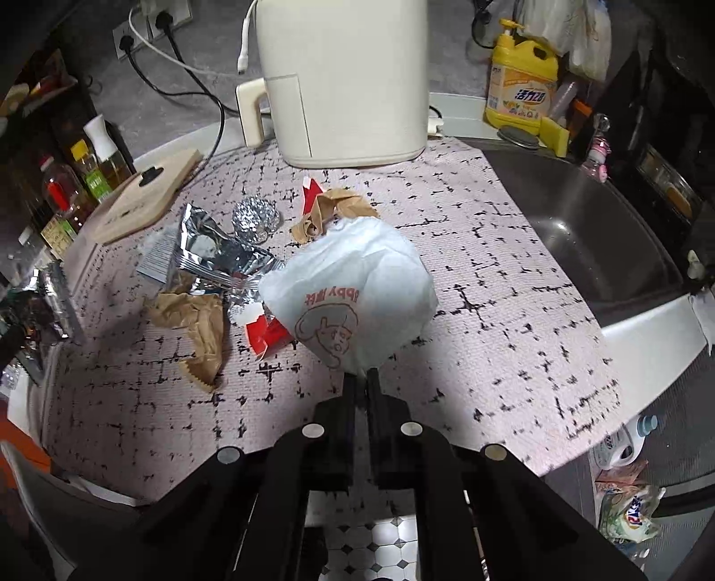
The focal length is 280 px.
viewer distance to the spot at column 396, row 370 ... 7.0 inches
viewer distance to the white bag at pixel column 357, row 291 ... 4.9 inches
viewer distance to the spot at column 458, row 276 ... 8.5 inches
viewer distance to the spot at column 313, row 136 ... 10.6 inches
viewer distance to the spot at column 280, row 177 ... 12.8 inches
